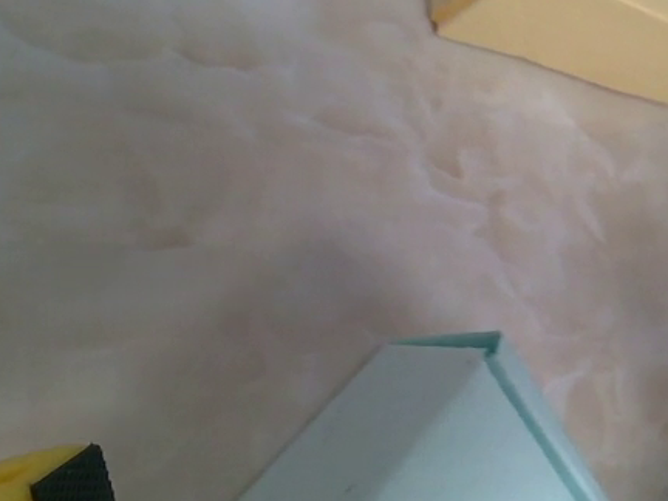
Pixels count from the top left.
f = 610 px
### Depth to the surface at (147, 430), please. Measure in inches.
roughly 5.1 in

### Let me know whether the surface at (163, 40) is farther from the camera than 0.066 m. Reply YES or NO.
YES

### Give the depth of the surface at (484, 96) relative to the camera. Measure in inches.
roughly 7.6 in

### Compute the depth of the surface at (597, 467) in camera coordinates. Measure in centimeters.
roughly 19.8 cm

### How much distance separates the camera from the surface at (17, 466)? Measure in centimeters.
roughly 8.6 cm

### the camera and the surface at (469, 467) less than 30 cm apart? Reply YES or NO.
YES

